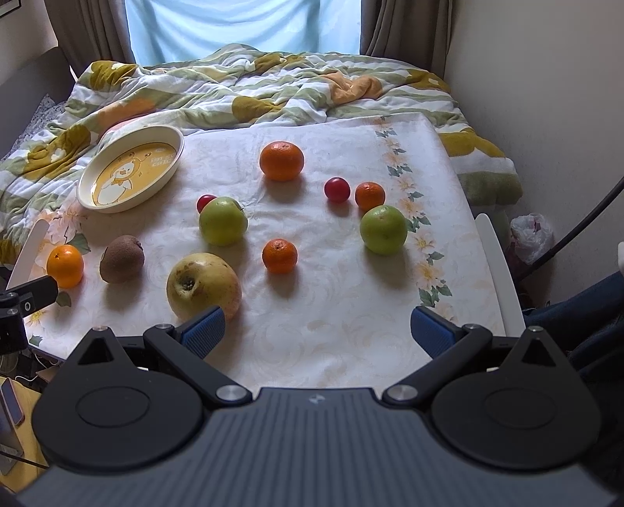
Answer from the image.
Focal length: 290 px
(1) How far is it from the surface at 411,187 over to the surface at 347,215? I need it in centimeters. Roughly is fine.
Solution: about 10 centimeters
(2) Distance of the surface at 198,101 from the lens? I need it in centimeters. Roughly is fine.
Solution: about 84 centimeters
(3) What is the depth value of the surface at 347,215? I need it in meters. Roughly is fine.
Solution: about 0.34 meters
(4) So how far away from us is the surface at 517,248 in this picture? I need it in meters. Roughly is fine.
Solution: about 0.66 meters
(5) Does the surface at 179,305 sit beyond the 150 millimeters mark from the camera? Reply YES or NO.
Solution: YES
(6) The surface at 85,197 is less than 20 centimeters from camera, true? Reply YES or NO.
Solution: NO
